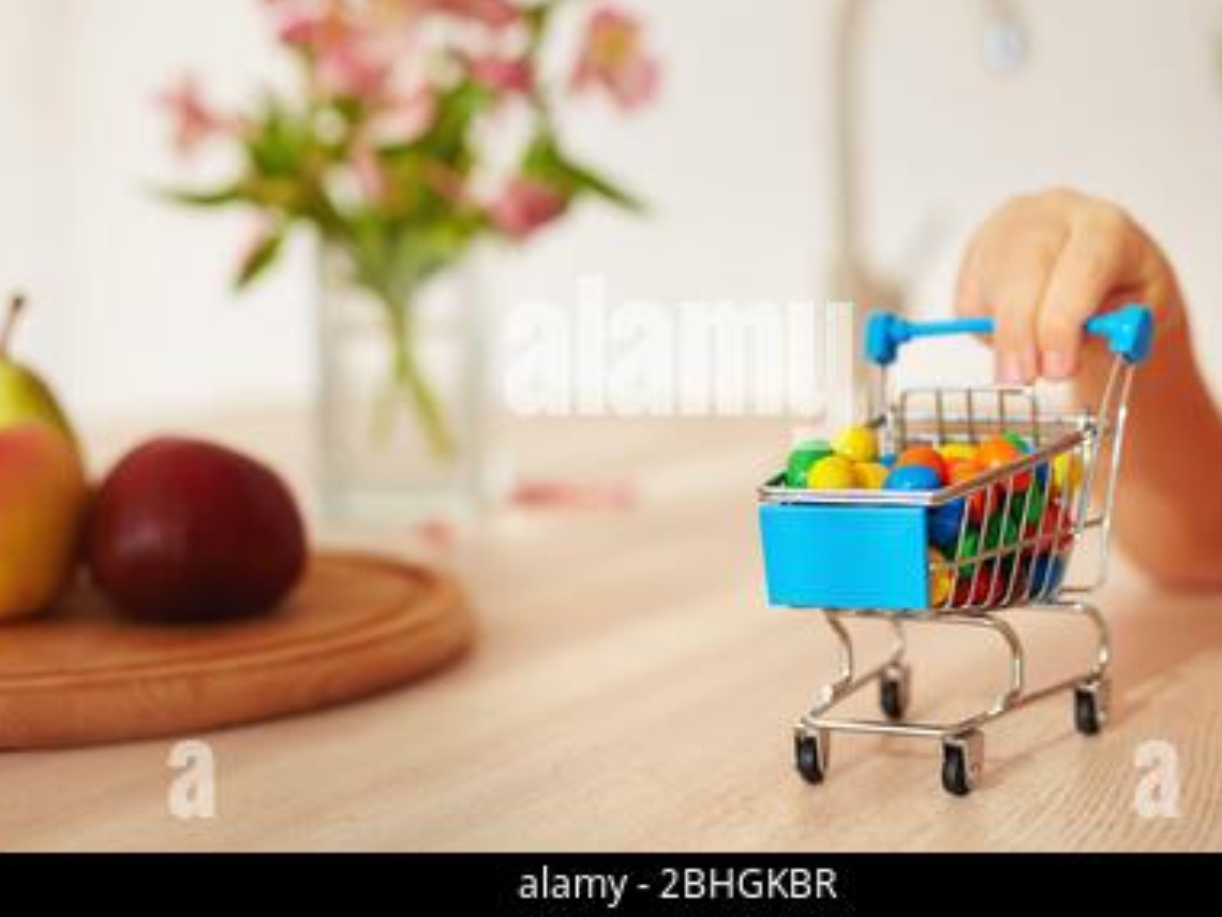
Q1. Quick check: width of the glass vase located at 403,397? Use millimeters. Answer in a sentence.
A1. For the glass vase located at 403,397, the width is 79 millimeters.

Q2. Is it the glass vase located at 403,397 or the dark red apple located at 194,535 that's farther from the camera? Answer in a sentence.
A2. Between the glass vase located at 403,397 and the dark red apple located at 194,535, the greater distance from the camera belongs to the glass vase.

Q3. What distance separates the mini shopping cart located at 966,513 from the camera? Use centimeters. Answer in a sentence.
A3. The estimated depth of the mini shopping cart located at 966,513 from the camera is 97 centimeters.

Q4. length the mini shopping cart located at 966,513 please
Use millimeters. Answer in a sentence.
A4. At full length, the mini shopping cart located at 966,513 measures close to 174 millimeters.

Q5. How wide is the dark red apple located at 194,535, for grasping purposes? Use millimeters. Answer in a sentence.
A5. The real width of the dark red apple located at 194,535 is roughly 76 millimeters.

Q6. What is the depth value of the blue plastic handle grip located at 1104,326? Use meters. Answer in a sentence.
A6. Seen from the camera, the blue plastic handle grip located at 1104,326 lies at a depth of 1.04 meters.

